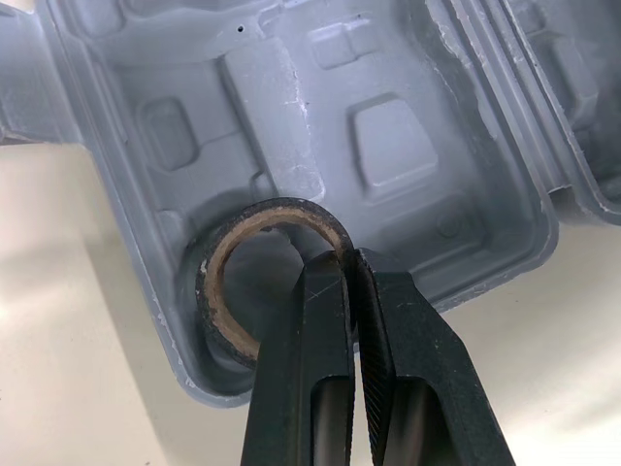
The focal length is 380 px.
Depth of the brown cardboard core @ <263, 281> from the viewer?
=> 11.2 centimetres.
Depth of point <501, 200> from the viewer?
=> 12.7 centimetres.
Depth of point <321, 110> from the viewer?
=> 12.8 centimetres.
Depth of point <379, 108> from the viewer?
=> 12.9 centimetres.
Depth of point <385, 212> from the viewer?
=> 12.6 centimetres.
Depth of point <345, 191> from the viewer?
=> 12.4 centimetres.
